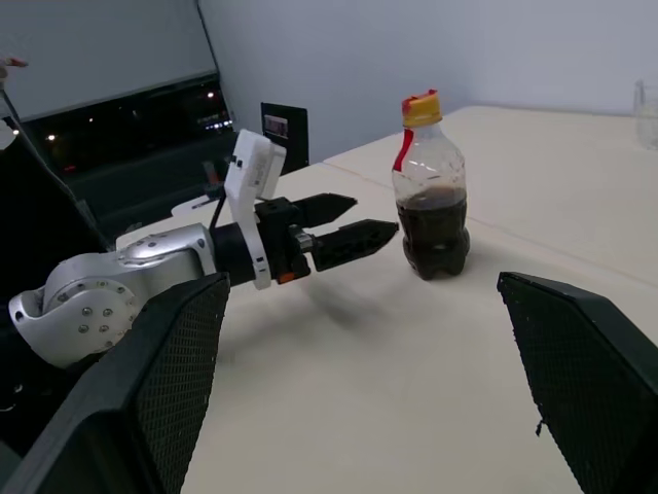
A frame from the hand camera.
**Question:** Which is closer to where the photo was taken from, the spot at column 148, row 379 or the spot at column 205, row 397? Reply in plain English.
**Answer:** The spot at column 148, row 379.

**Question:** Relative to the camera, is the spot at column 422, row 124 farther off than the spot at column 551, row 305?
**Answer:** Yes.

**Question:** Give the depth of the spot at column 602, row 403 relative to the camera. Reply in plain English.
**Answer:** The camera is 0.066 m from the spot at column 602, row 403.

